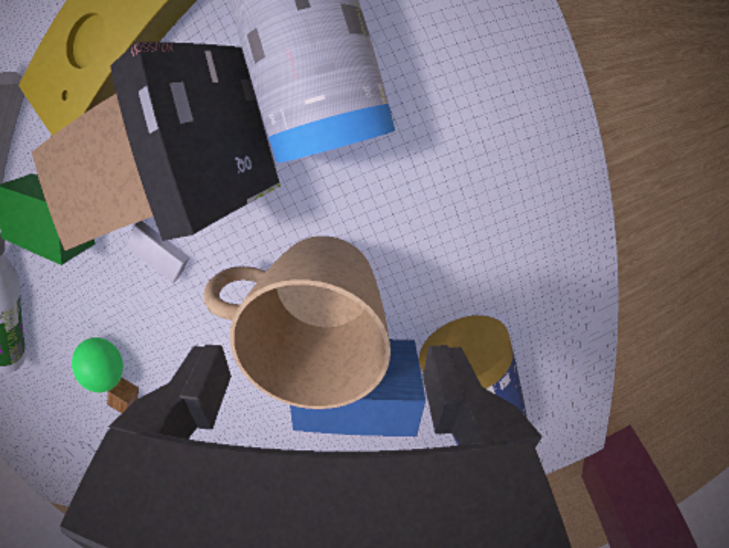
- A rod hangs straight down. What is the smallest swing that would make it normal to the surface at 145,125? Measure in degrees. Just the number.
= 18
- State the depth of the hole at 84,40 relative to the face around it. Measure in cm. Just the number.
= 0.8
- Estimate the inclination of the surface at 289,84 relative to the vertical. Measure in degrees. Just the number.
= 73
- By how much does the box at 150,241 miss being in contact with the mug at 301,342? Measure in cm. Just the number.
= 4.5
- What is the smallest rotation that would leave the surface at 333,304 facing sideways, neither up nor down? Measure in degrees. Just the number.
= 90
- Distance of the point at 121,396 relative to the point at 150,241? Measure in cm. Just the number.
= 19.3
